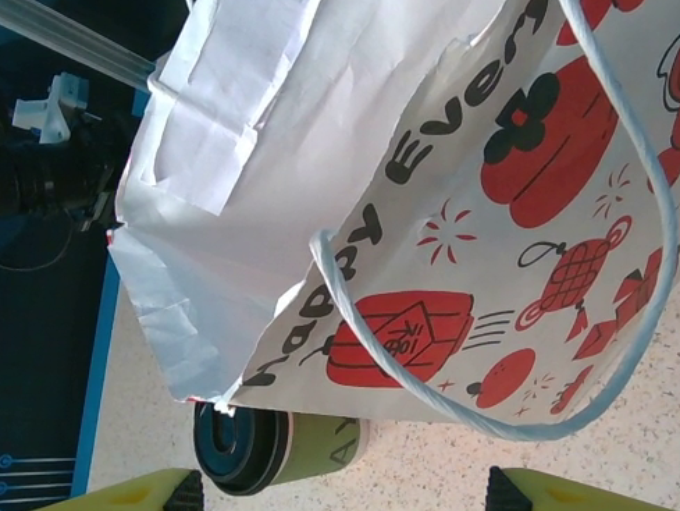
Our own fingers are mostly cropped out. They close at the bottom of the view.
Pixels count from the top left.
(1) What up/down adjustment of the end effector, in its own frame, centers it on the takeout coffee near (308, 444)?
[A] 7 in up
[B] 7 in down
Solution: [B] 7 in down
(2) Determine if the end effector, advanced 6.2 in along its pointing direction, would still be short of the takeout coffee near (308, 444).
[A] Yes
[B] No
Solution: [A] Yes
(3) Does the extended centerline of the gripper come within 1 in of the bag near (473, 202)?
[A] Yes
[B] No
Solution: [B] No
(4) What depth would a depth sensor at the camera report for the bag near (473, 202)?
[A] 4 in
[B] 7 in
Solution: [B] 7 in
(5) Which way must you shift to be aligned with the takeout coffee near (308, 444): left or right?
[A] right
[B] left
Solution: [B] left
